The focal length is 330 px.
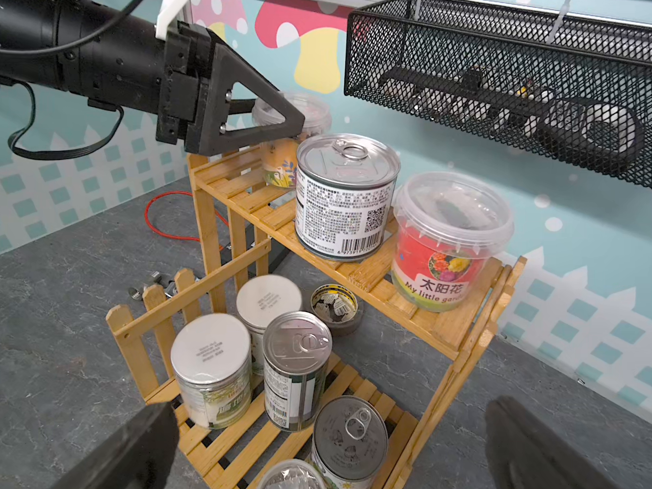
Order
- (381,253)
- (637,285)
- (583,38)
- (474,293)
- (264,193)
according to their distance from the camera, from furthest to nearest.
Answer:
(637,285)
(583,38)
(264,193)
(381,253)
(474,293)

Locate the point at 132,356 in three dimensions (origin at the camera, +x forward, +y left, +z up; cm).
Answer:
(37.0, 21.5, -11.6)

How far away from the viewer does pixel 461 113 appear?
35.2 cm

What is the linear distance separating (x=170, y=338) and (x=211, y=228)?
0.14 meters

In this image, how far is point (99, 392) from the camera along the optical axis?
1.445 feet

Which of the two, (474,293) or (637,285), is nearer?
(474,293)

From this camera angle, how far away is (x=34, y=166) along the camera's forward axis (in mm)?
632

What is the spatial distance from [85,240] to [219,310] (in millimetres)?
382

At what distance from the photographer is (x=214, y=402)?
14.26 inches

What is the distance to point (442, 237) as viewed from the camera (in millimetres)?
183

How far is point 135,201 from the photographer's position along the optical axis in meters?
0.76

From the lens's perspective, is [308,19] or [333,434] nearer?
[333,434]

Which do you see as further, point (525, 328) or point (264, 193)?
point (525, 328)

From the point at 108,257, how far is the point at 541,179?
0.74 meters

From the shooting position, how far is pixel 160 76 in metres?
0.22

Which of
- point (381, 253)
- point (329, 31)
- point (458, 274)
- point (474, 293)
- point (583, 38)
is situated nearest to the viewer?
point (458, 274)

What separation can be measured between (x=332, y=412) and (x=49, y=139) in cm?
70.4

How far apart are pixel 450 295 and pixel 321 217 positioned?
0.10 m

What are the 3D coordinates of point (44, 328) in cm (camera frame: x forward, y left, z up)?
(50.0, 42.1, -11.8)

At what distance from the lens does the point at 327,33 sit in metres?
0.57

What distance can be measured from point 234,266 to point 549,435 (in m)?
0.40

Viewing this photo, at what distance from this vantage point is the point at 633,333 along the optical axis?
19.29 inches

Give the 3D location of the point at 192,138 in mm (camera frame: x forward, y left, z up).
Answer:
(224, 91, 67)
